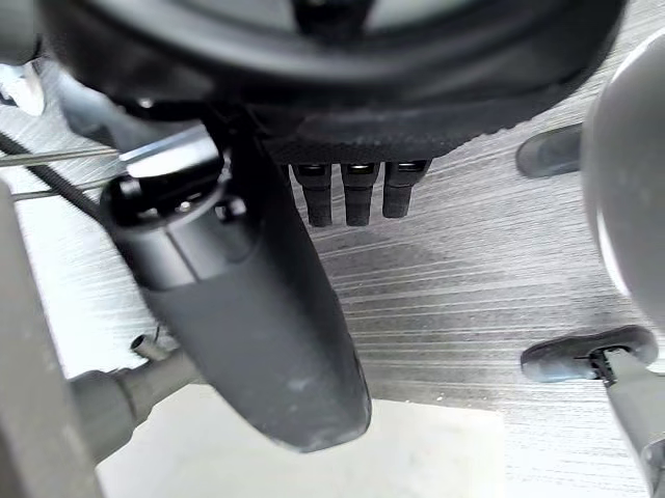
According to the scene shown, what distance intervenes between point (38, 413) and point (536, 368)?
66.8cm

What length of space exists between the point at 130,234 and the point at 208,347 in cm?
2.8

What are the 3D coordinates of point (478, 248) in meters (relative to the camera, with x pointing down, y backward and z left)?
(-0.008, -0.609, -0.270)

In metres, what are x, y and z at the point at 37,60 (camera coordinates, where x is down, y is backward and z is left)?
(-0.607, -0.959, 0.953)

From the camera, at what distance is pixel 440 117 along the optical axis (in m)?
0.05

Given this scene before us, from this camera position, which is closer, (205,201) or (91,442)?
(205,201)

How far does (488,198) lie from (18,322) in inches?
24.78

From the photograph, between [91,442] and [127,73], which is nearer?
[127,73]

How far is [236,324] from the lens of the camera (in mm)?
64

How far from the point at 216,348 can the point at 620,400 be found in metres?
0.48

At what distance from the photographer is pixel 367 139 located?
0.199 feet

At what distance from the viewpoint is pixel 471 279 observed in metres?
0.63

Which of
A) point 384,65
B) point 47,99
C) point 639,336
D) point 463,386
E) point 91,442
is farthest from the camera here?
point 47,99

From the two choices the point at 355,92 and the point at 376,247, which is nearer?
the point at 355,92

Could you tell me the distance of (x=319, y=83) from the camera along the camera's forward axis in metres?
0.04

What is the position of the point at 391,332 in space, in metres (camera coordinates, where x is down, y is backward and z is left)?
(0.185, -0.724, -0.120)

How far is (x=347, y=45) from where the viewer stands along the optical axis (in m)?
0.04

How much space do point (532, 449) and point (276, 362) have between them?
78.9 cm

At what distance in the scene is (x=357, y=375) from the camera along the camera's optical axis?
0.320ft

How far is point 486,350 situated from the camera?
0.64 meters

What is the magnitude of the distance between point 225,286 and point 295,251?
1.7 centimetres

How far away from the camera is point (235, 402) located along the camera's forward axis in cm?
7.8

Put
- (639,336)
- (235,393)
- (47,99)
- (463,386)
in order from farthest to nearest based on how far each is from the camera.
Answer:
(47,99), (463,386), (639,336), (235,393)
